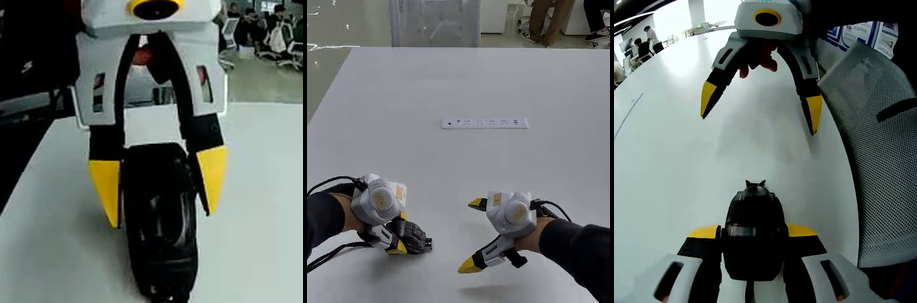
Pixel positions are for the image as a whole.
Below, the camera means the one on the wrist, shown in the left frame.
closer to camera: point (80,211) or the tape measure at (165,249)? The tape measure at (165,249)
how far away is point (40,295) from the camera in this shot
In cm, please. 19.3 centimeters
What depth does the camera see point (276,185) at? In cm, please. 30.0 centimeters
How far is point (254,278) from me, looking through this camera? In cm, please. 19.2 centimeters
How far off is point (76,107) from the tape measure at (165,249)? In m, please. 0.105 meters
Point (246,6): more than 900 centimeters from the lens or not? No
